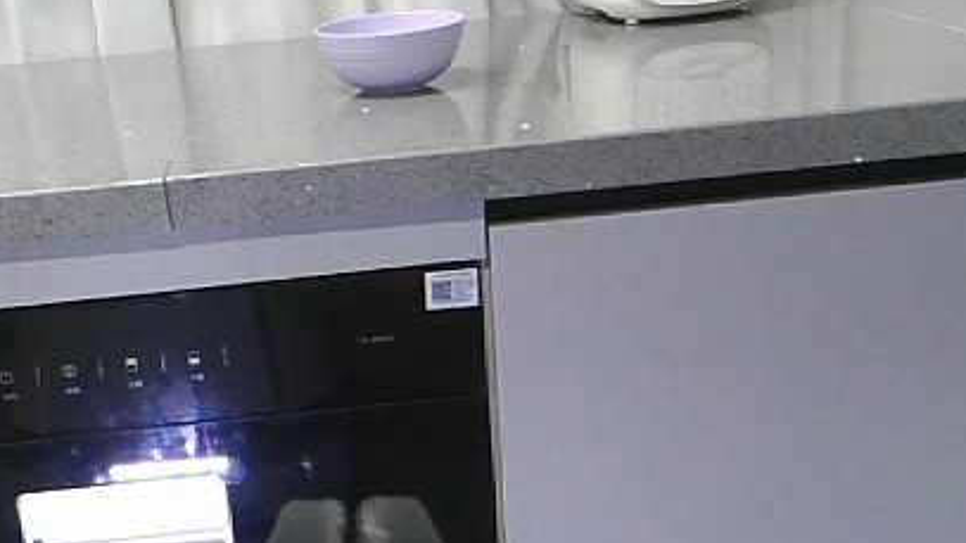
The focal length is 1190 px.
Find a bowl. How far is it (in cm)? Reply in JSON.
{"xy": [395, 50], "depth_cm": 100.6}
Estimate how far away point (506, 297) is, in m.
0.895
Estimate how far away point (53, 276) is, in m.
0.875
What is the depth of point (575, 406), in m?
0.929
